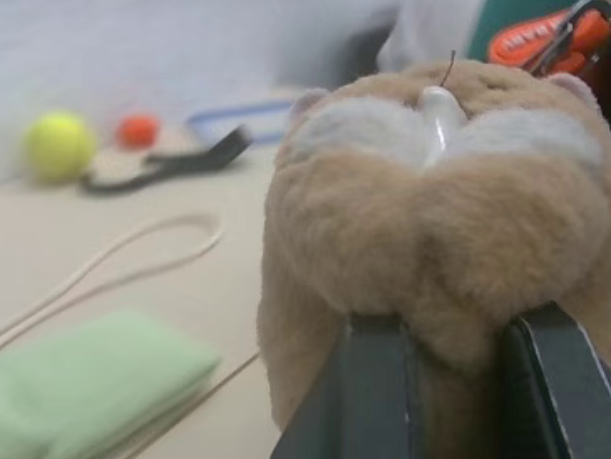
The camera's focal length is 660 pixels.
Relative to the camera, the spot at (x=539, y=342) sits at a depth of 7.1 cm.
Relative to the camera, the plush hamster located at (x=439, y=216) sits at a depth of 8.1 cm.
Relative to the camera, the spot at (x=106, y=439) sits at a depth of 34.8 cm.
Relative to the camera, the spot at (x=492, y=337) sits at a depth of 7.8 cm.
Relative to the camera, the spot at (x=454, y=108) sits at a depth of 11.0 cm.
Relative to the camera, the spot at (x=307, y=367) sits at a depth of 9.7 cm.
